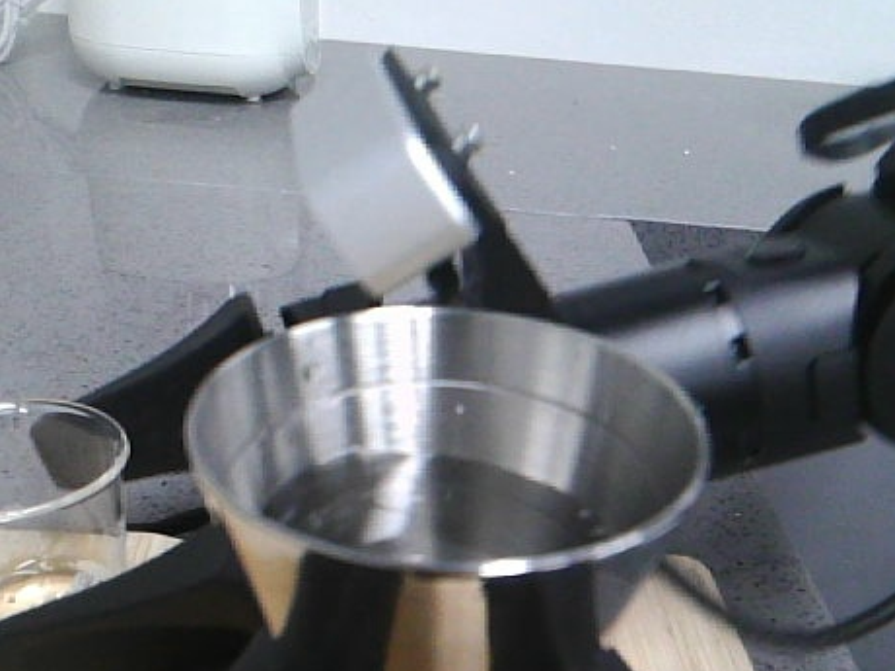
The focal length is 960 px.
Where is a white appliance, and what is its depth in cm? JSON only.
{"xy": [226, 37], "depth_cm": 80.9}
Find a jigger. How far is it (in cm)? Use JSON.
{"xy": [446, 487], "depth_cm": 11.4}
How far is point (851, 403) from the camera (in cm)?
23.0
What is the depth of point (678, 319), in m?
0.224
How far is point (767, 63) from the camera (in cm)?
119.9
